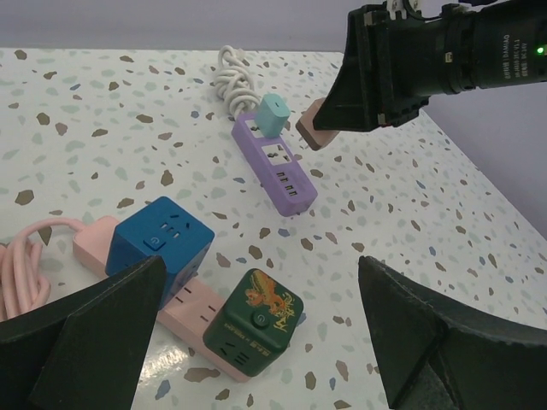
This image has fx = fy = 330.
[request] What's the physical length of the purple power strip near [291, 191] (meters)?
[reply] Roughly 0.160 m
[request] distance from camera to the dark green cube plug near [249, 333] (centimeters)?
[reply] Roughly 24.1 cm
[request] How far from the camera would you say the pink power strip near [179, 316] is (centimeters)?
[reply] Roughly 28.4 cm
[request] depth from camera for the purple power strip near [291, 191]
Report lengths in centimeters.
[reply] Roughly 42.0 cm
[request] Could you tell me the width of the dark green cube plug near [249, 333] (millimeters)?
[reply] Roughly 55 mm
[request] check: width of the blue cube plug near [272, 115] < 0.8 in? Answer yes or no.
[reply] No
